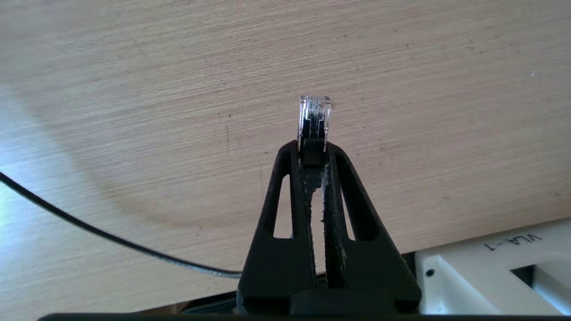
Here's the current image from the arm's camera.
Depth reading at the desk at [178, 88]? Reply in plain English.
The desk at [178, 88] lies at roughly 24 centimetres from the camera.
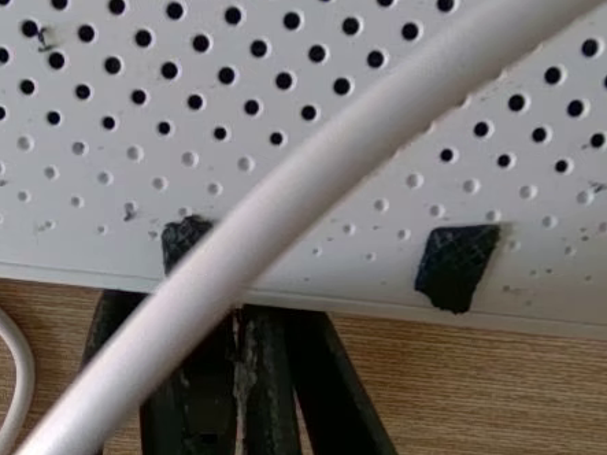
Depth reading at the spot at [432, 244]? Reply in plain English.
The spot at [432, 244] lies at roughly 12 centimetres from the camera.
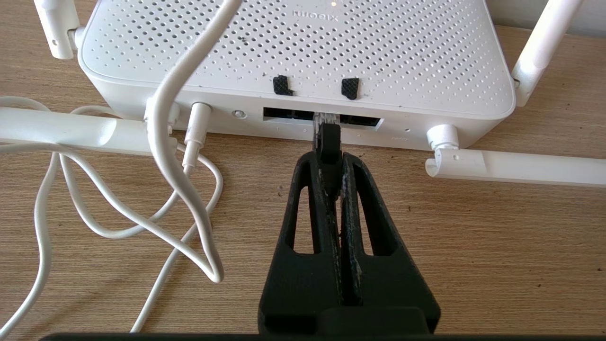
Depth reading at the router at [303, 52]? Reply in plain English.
The router at [303, 52] lies at roughly 15 centimetres from the camera.
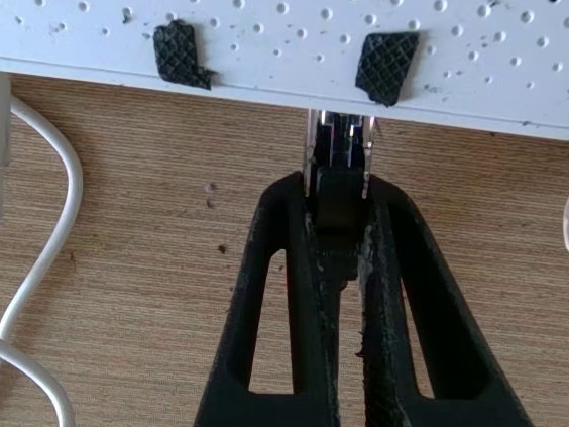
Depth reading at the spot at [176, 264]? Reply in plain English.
The spot at [176, 264] lies at roughly 16 centimetres from the camera.
